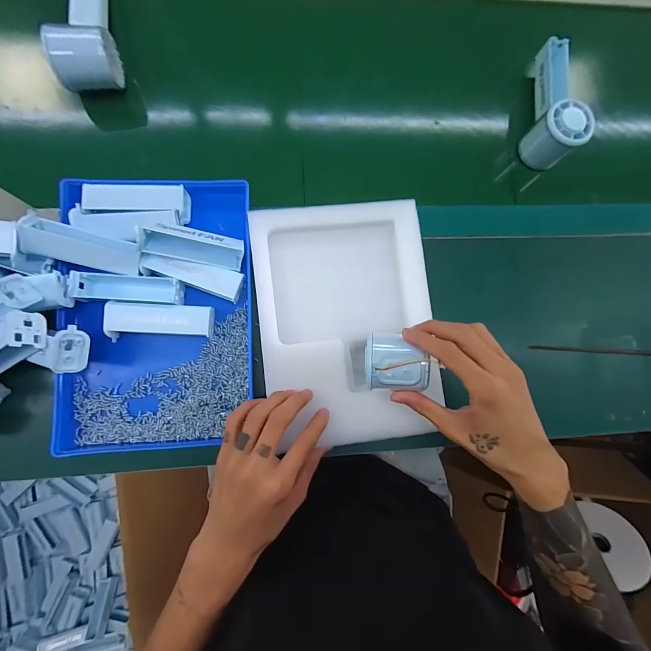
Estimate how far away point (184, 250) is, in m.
0.324
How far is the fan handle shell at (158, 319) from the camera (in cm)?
34.6
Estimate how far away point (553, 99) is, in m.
0.395
